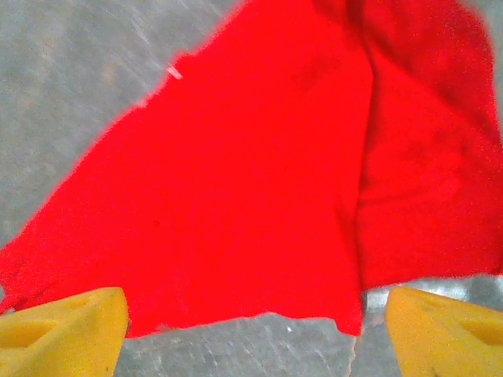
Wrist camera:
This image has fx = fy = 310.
Which direction and how far sideways to align the fingertips with the red hem at pixel [275, 173] in centimeters? Leave out the unit. Count right as positive. -> 1.5
Along the gripper's forward direction, how far do the fingertips have left to the red hem at pixel [275, 173] in centimeters? Leave out the unit. -> 13.9
